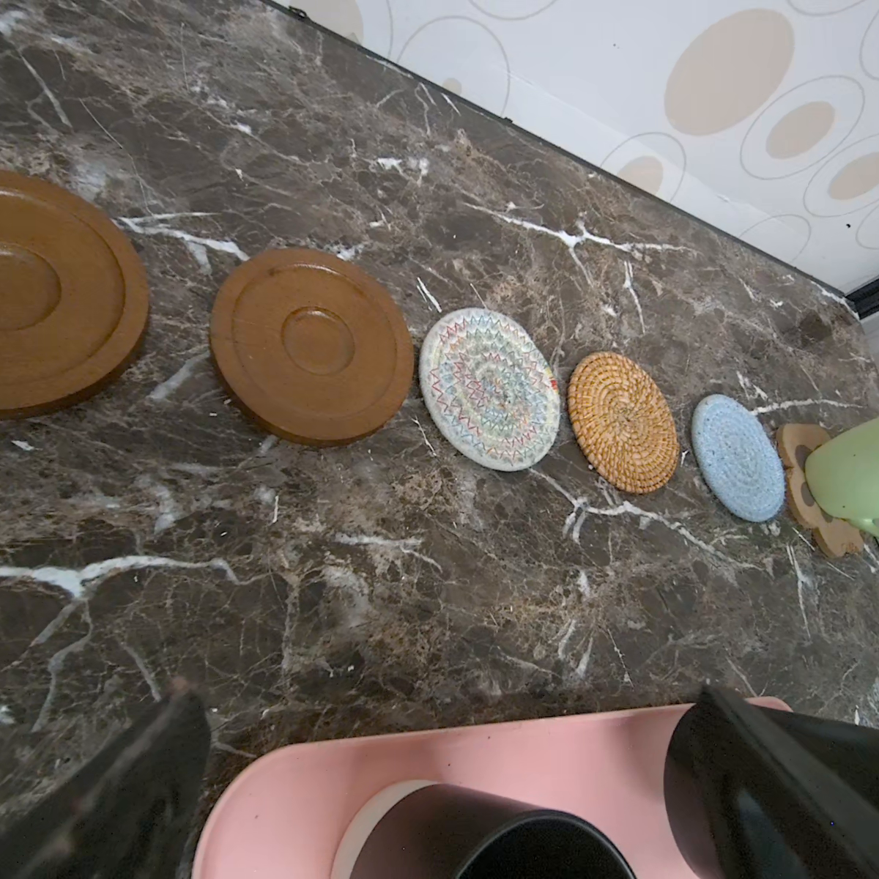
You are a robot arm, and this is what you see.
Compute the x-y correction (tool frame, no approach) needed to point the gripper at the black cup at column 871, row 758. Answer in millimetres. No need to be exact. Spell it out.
one hundred fifty-eight millimetres to the right, ninety-three millimetres down
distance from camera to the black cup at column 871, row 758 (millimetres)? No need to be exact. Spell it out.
one hundred eighty-three millimetres
